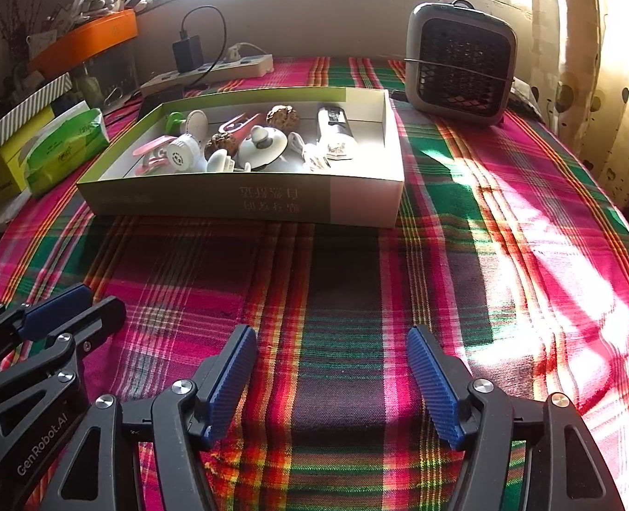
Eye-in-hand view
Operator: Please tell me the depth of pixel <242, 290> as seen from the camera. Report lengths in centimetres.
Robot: Approx. 14.3 centimetres
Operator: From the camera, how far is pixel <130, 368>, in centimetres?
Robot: Approx. 11.6 centimetres
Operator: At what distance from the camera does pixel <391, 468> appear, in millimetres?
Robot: Approx. 87 millimetres
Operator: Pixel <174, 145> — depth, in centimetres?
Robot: Approx. 19.6 centimetres
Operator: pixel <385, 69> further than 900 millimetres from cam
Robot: Nope
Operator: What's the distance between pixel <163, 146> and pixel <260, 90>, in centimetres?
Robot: Approx. 10.5 centimetres
